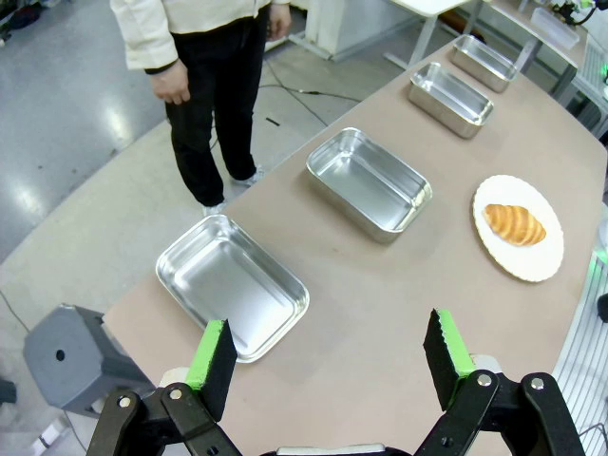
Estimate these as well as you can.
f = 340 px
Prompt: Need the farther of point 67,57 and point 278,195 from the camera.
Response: Looks like point 67,57.

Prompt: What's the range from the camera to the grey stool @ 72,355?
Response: It's 21.0in away.

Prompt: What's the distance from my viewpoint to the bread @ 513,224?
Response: The camera is 21.2in from the bread @ 513,224.

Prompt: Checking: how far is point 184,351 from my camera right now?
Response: Its depth is about 16.9in.

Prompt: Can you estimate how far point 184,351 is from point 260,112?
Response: Looks like 64.7in.

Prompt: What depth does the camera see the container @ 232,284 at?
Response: Somewhere near 18.9in.

